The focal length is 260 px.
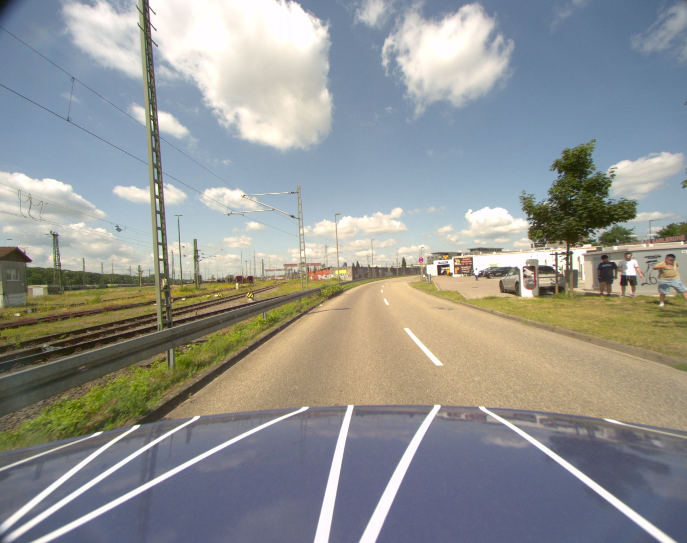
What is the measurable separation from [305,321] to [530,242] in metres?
9.20

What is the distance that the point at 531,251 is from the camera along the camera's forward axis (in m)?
49.7

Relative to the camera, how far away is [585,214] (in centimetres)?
839

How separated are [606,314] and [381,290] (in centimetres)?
1847

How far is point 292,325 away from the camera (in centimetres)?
871

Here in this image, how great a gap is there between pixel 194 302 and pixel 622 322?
26.0m

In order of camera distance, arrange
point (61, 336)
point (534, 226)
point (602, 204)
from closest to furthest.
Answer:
point (602, 204) < point (534, 226) < point (61, 336)

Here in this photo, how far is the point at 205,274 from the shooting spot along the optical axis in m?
45.3

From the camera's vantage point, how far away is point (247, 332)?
8090mm

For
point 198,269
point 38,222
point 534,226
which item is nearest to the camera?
point 534,226

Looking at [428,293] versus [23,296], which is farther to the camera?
[23,296]

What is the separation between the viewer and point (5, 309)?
2511 cm

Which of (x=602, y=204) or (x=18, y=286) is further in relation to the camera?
(x=18, y=286)

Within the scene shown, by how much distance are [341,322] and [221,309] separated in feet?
38.4

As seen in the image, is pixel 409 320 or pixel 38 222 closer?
pixel 409 320

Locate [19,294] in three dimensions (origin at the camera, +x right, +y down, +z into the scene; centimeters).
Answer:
(-3355, 243, 2755)

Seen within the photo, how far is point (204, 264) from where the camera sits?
45592 millimetres

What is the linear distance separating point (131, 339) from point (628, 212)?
17.1 metres

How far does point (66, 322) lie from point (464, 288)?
28447 mm

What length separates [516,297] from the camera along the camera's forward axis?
545 inches

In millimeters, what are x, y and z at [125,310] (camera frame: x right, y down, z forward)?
(-16568, 2967, 19980)

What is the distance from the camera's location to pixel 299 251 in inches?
660

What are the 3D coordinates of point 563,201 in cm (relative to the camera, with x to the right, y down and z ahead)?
(775, -246, 885)
